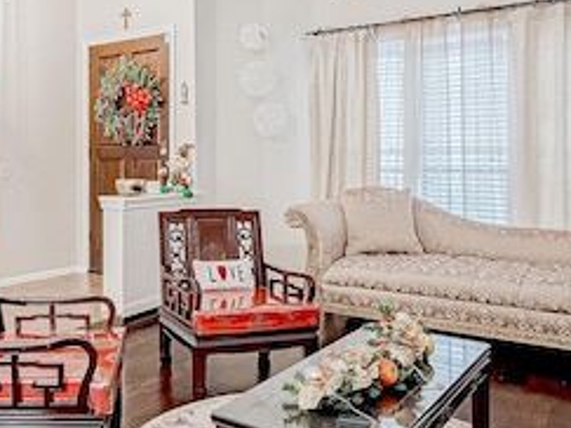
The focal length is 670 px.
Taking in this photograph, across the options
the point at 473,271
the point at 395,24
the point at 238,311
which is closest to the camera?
the point at 238,311

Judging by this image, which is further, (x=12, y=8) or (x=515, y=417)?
(x=12, y=8)

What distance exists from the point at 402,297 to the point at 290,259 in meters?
1.53

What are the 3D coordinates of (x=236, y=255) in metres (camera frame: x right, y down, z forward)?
(-0.32, 0.24, 4.17)

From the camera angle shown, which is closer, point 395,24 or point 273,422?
point 273,422

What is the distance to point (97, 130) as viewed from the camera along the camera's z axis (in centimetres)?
585

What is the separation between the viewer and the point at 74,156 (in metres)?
5.92

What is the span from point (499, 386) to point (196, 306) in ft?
5.41

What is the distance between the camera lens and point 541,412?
3751 mm

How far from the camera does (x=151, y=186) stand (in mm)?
5159

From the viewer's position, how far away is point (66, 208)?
5901 millimetres

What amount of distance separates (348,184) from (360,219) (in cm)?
65

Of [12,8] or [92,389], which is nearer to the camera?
[92,389]

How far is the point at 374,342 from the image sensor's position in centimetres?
260

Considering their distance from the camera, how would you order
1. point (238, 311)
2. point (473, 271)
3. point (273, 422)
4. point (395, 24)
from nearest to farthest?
point (273, 422) → point (238, 311) → point (473, 271) → point (395, 24)

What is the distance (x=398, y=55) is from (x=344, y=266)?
1824mm

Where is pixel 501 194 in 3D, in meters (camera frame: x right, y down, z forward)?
(1.46, -0.18, 5.31)

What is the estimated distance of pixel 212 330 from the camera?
3524 millimetres

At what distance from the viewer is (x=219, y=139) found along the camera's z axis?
562 centimetres

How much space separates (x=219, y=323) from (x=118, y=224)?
1468mm

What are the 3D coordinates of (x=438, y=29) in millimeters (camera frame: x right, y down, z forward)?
(1101, -1406, 5322)

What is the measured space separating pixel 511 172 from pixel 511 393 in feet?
5.87

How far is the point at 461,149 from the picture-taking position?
5383 mm
